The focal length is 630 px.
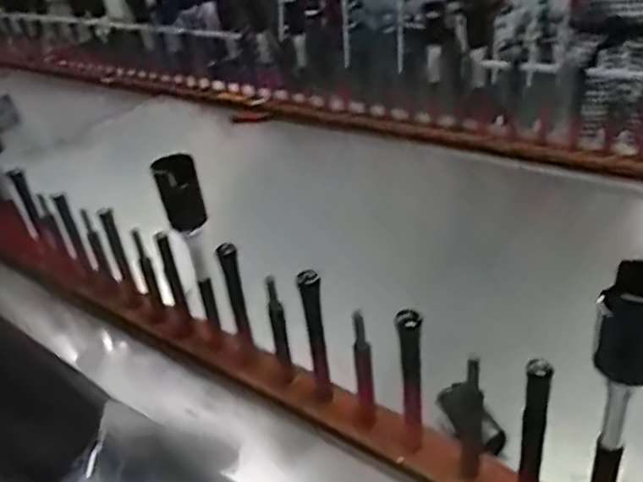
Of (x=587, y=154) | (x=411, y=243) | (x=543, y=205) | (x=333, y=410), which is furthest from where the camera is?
(x=411, y=243)

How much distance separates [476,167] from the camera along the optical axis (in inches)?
47.16

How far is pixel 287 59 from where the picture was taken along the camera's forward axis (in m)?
1.413

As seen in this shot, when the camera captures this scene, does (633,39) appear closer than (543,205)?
No

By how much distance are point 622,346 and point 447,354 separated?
3.144 feet

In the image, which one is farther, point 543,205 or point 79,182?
point 79,182

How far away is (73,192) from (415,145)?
0.765 m

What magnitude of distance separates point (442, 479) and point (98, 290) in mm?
527

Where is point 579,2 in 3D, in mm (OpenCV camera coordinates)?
(587, -544, 1428)

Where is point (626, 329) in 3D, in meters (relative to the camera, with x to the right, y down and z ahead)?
(0.177, 0.051, 0.363)

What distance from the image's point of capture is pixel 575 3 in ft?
4.711

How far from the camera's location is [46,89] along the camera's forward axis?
74.84 inches

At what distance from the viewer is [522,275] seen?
4.098 ft

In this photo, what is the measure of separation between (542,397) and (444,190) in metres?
0.823

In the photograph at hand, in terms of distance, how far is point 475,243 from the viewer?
1.260 m

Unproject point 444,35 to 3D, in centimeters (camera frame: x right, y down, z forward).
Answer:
(21.9, -36.5, 111.6)

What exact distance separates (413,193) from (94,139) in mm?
763

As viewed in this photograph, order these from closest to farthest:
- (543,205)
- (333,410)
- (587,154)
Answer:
(333,410) → (587,154) → (543,205)

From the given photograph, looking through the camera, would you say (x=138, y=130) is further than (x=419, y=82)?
Yes

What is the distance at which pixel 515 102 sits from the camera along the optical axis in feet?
3.610

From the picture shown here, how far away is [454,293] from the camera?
4.238 feet

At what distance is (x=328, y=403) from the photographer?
0.616 meters
